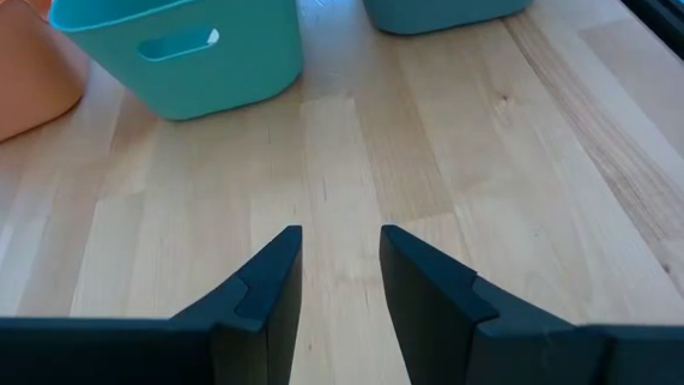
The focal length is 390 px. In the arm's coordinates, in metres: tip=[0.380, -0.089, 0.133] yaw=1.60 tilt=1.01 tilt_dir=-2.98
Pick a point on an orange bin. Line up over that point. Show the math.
Orange bin: pixel (1, 66)
Going straight down, the gripper lands at: (378, 354)
Offset right in the picture ~ -0.306 m
Offset up in the picture ~ 0.239 m
Picture right, in the arm's axes = (cos(yaw), sin(yaw)) = (cos(1.60), sin(1.60)) = (-0.029, 1.000)
Picture up, in the arm's axes = (-sin(yaw), cos(yaw)) = (-1.000, -0.029)
Move = offset right * picture right + offset up * picture up = -0.306 * (-0.029, 1.000) + 0.239 * (-1.000, -0.029) = (-0.230, -0.313) m
Target = tip + move = (0.380, -0.089) + (-0.230, -0.313) = (0.150, -0.402) m
Distance to move = sqrt((-0.230)**2 + (-0.313)**2) = 0.388 m
Already lined up (within 0.02 m)? 0.388 >= 0.02, so no
